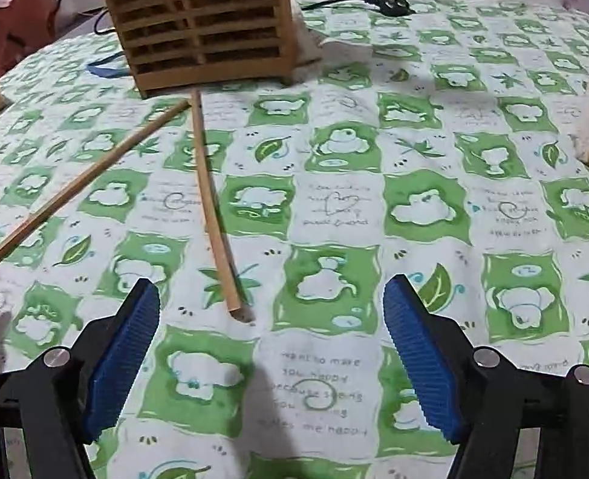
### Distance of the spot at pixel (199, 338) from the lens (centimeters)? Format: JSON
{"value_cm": 15}

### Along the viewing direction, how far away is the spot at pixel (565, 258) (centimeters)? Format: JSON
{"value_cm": 15}

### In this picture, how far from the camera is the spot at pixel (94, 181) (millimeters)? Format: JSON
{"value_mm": 228}

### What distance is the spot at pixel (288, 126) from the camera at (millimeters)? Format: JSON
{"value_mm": 239}

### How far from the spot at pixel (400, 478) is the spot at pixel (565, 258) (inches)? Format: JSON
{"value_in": 5}

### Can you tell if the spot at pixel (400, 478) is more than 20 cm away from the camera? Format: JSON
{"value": false}

